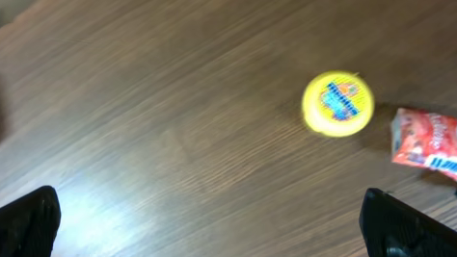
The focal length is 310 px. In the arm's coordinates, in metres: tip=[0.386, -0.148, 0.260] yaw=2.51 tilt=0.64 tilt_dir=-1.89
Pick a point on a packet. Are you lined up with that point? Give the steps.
Packet: at (439, 142)
Going straight down, the gripper lands at: (263, 159)
Gap right in the image ~ 0.163 m
Gap up in the image ~ 0.019 m
Image right, in the arm's axes = (cos(yaw), sin(yaw)) = (cos(2.51), sin(2.51)) = (-0.807, 0.590)
Image up, in the arm's axes = (-sin(yaw), cos(yaw)) = (-0.590, -0.807)
Move = gap right * image right + gap up * image up = 0.163 * (-0.807, 0.590) + 0.019 * (-0.590, -0.807) = (-0.143, 0.081) m
New position = tip + move = (0.386, -0.148) + (-0.143, 0.081) = (0.243, -0.067) m
Length of the move = sqrt((-0.143)**2 + 0.081**2) = 0.164 m
Lined up (within 0.02 m)? 0.164 >= 0.02, so no
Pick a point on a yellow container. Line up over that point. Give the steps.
Yellow container: at (338, 96)
Going straight down, the gripper lands at: (263, 159)
Gap right in the image ~ 0.076 m
Gap up in the image ~ 0.062 m
Image right, in the arm's axes = (cos(yaw), sin(yaw)) = (cos(2.51), sin(2.51)) = (-0.807, 0.590)
Image up, in the arm's axes = (-sin(yaw), cos(yaw)) = (-0.590, -0.807)
Move = gap right * image right + gap up * image up = 0.076 * (-0.807, 0.590) + 0.062 * (-0.590, -0.807) = (-0.098, -0.005) m
New position = tip + move = (0.386, -0.148) + (-0.098, -0.005) = (0.288, -0.153) m
Length of the move = sqrt((-0.098)**2 + (-0.005)**2) = 0.098 m
Lined up to begin with (within 0.02 m)? 0.098 >= 0.02, so no
